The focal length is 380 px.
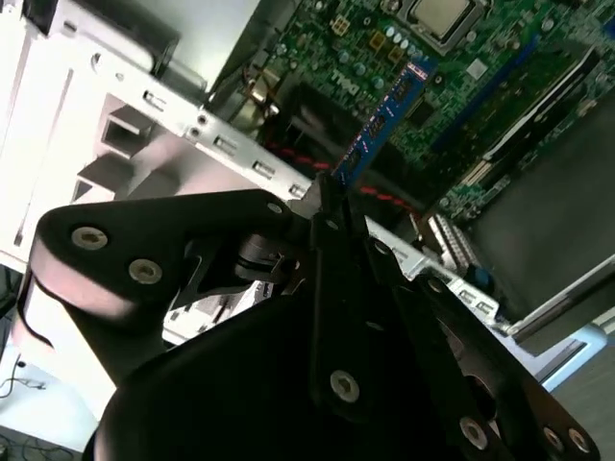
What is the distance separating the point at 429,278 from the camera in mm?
129

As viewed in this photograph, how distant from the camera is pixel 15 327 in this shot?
86 mm

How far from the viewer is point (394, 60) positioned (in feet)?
0.975

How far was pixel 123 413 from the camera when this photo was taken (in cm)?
5.4

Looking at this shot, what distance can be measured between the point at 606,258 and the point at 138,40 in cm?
27.8

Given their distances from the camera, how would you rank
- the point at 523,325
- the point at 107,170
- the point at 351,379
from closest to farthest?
the point at 351,379 → the point at 523,325 → the point at 107,170

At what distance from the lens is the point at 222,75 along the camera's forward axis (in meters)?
0.194

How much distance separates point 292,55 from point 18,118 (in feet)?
0.888

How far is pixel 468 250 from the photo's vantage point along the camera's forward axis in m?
0.330

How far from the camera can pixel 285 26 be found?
0.295 m

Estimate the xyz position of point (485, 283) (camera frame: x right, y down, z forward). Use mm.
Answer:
(122, 38, 257)

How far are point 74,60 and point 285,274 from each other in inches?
5.60

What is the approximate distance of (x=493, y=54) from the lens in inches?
11.71

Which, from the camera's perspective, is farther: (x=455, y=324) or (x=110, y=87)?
(x=110, y=87)

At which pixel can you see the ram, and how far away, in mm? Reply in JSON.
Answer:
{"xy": [386, 118], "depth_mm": 151}

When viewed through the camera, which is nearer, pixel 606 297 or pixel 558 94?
pixel 606 297

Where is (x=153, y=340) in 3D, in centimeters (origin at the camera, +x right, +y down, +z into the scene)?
(-3.0, 2.2, 7.5)

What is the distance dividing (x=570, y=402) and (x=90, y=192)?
2.301 m
